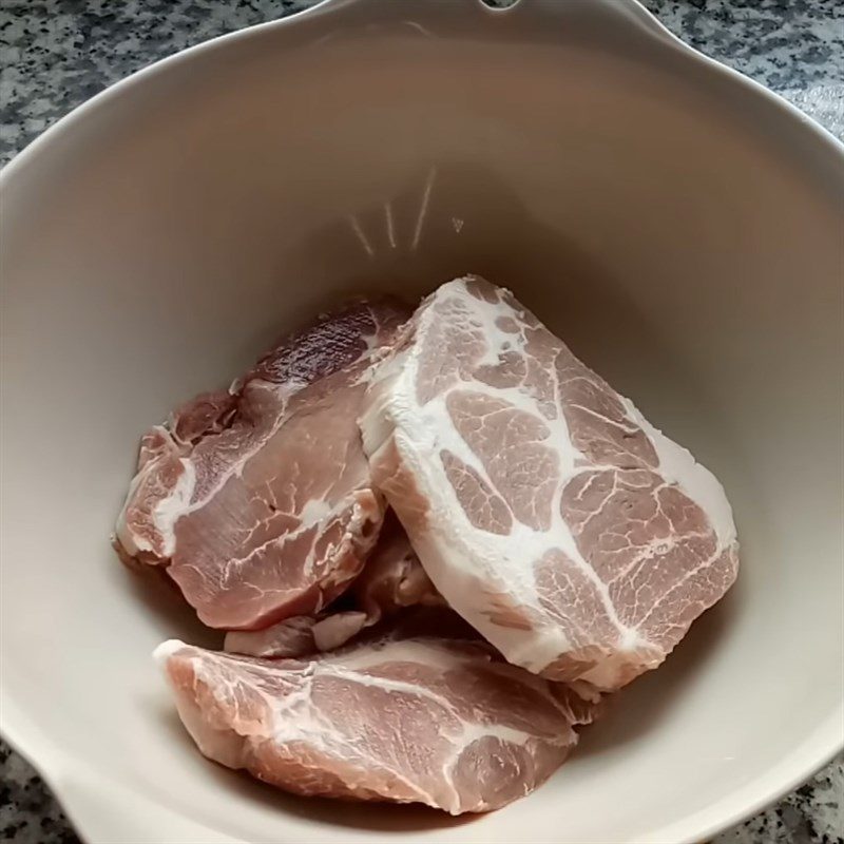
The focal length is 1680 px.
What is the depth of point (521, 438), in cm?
58.2
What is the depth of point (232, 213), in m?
0.621
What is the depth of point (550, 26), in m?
0.586
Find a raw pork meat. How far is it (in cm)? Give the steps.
Position in the image: (381, 721)
Edge pixels: (178, 705), (574, 736)
Apparent span = sqrt((574 - 178)^2 + (736 - 705)^2) = 397 px
Real span: about 12.5 cm
Depth = focal length * real span / apparent span = 1680 * 12.5 / 397 = 52.9 cm
